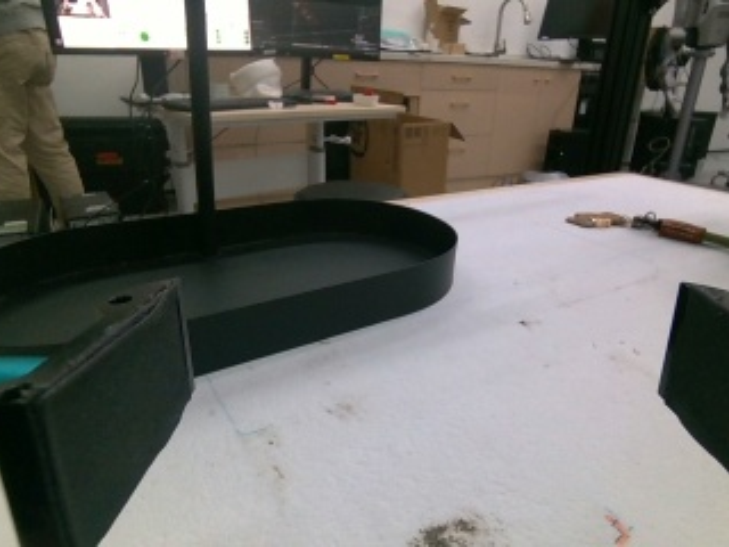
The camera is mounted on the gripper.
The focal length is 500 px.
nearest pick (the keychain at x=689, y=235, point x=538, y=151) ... the keychain at x=689, y=235
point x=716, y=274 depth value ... 358 mm
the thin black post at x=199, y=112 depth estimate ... 316 mm
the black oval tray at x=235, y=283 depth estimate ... 326 mm
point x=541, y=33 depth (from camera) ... 2947 mm
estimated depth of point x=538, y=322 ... 284 mm
